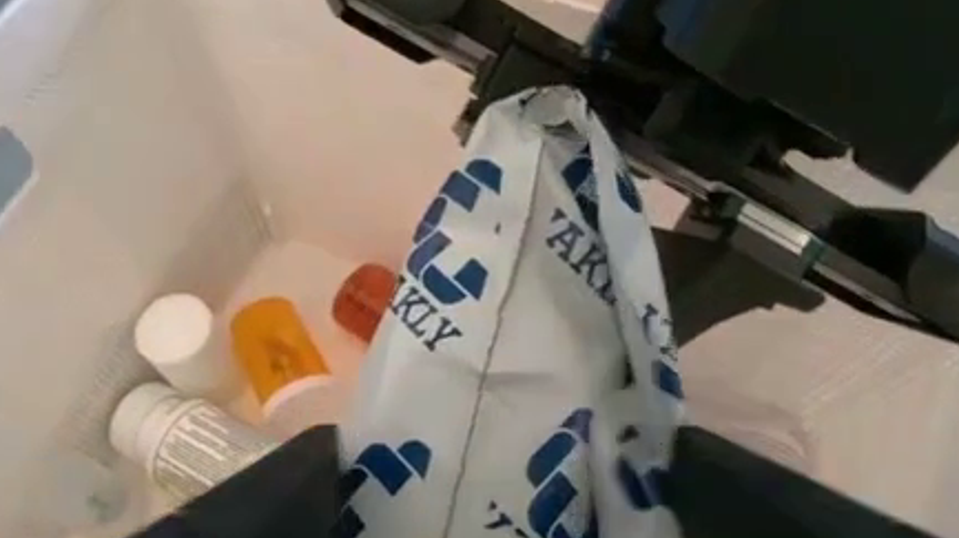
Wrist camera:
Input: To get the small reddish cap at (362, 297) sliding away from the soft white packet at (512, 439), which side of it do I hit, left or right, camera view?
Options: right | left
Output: right
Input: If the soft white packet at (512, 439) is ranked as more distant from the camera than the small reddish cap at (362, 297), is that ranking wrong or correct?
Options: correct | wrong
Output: wrong
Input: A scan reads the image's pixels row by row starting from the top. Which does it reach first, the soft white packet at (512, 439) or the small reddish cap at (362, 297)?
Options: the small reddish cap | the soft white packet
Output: the small reddish cap
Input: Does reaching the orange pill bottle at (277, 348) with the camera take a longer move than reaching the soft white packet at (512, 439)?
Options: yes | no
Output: yes
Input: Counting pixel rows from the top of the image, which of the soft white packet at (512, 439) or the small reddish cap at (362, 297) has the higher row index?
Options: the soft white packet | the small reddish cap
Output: the soft white packet
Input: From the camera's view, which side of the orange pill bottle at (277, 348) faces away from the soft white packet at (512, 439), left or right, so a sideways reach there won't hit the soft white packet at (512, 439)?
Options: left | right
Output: left
